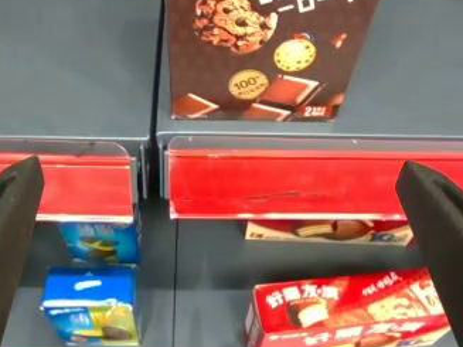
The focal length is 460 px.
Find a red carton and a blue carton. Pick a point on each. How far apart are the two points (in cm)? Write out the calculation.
Red carton: pixel (323, 317), depth ≈ 49.3 cm
Blue carton: pixel (89, 293), depth ≈ 49.0 cm
Offset across the image ≈ 25.0 cm
Depth offset = 49.3 - 49.0 = 0.3 cm
Straight-line distance = √(offset across the image² + depth offset²) = √(25.0² + 0.3²) = 25.0 cm
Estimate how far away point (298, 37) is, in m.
0.21
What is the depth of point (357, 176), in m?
0.25
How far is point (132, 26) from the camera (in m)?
0.32
